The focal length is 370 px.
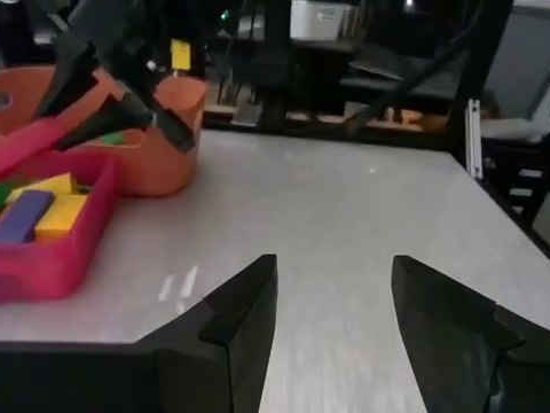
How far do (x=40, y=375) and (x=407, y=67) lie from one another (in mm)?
1155

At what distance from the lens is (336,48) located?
94.3 cm

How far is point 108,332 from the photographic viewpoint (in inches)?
12.22

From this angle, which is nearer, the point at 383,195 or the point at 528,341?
the point at 528,341

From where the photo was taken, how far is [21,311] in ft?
1.056

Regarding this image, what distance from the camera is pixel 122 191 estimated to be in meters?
0.482

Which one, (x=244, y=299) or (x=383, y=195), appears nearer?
(x=244, y=299)

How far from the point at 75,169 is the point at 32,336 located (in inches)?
8.35

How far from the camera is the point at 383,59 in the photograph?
106.9 cm

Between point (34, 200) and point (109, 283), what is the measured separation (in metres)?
0.101

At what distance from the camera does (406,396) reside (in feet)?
0.906

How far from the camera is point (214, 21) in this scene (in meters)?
0.355

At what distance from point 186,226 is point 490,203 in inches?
17.91

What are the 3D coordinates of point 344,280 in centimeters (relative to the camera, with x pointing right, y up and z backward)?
(7.3, -7.7, -38.5)

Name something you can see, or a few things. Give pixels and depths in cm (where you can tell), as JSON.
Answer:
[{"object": "orange tub", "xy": [117, 137]}, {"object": "tray", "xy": [14, 248], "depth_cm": 29.0}]

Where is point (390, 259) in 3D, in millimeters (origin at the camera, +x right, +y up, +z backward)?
(132, -61, -419)

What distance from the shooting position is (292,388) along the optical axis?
10.93 inches
